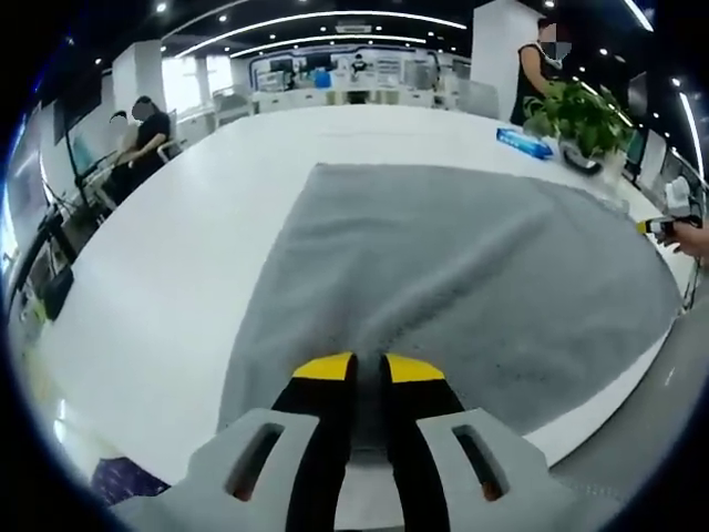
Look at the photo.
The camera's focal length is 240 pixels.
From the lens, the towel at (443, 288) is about 164 millimetres away.
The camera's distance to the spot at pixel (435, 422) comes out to 58 millimetres.
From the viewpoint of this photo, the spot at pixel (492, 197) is 270 millimetres away.
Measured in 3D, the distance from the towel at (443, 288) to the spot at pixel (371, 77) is 3328 millimetres.
